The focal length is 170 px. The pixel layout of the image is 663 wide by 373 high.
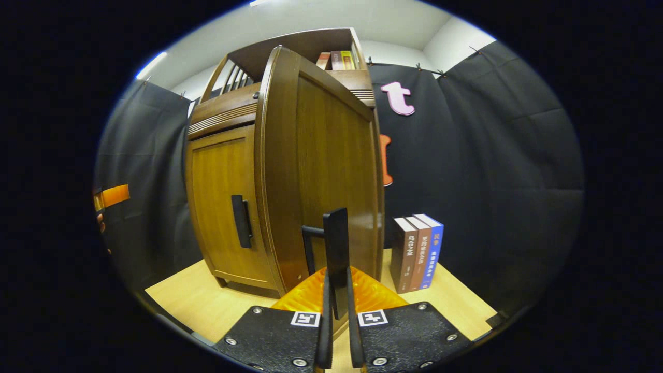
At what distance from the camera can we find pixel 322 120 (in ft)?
0.672

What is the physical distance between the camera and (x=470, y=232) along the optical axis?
743 mm

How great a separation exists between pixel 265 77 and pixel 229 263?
575mm

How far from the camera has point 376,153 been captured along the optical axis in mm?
366

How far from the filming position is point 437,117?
81.2cm

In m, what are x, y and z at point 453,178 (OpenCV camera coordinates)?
(0.732, -0.079, 0.816)

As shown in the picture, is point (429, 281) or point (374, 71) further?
point (374, 71)

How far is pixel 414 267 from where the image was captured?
0.425 meters

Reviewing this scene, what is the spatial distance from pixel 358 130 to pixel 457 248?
1.088m

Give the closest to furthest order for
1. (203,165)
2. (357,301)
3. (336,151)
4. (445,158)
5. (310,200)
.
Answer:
(357,301)
(310,200)
(336,151)
(203,165)
(445,158)

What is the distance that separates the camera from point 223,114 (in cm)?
36.1

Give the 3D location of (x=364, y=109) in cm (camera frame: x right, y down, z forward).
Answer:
(6.9, -20.4, 32.1)

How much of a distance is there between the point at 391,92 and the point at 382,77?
0.168 meters

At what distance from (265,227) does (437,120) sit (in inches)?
44.28

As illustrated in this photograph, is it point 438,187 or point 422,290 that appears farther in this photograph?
point 438,187

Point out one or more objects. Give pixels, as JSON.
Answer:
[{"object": "wooden tabletop", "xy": [206, 302]}]

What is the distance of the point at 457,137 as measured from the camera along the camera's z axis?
0.796m

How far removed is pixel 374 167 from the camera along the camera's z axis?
1.199 feet
